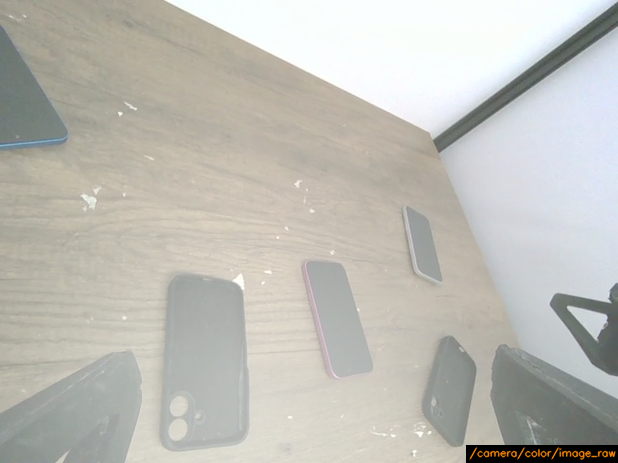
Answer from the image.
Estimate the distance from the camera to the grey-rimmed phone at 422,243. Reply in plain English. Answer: Roughly 67.6 centimetres.
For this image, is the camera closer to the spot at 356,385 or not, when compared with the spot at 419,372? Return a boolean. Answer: true
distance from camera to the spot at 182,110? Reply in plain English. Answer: 47.5 centimetres or so.
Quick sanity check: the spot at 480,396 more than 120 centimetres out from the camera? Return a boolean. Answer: false
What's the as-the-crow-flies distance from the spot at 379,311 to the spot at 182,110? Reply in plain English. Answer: It comes to 37.4 centimetres.
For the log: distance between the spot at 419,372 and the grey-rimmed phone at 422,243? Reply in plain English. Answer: That's roughly 23.8 centimetres.
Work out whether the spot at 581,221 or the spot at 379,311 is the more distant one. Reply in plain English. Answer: Looks like the spot at 581,221.
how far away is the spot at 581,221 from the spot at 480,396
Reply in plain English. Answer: roughly 41.8 centimetres
